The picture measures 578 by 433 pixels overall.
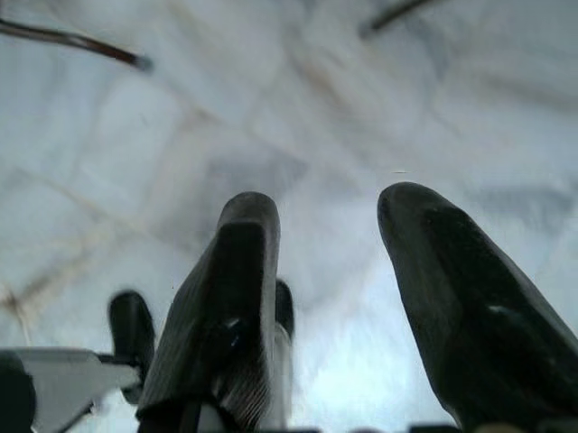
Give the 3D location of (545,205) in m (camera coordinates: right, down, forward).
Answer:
(0.491, -0.016, 0.679)

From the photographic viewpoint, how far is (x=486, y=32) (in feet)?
2.683

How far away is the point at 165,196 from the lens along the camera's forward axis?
662mm

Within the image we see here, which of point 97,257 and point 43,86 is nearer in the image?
point 97,257

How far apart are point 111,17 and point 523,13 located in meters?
0.952

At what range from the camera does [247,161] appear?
667mm

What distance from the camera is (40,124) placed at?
737 mm

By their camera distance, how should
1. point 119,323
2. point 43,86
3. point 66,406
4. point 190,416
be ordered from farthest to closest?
1. point 43,86
2. point 119,323
3. point 66,406
4. point 190,416

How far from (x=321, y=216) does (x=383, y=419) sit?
1.203ft

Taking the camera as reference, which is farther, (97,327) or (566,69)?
(566,69)

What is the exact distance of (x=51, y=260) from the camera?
0.654 m

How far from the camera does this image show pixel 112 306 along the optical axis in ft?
2.098

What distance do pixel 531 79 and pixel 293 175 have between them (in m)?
0.620

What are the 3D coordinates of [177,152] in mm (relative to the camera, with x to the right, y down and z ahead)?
(-208, -118, 693)

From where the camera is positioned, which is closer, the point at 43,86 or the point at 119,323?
the point at 119,323

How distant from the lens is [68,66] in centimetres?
76.9

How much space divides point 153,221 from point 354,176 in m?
0.379

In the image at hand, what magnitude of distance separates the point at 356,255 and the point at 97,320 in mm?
474

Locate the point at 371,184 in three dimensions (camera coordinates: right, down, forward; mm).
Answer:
(158, -54, 671)

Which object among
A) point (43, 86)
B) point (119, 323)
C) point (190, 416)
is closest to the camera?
point (190, 416)

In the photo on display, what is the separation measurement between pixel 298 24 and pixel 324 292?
0.530 meters

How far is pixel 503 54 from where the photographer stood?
0.820 m

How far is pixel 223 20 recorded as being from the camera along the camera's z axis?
0.745 m
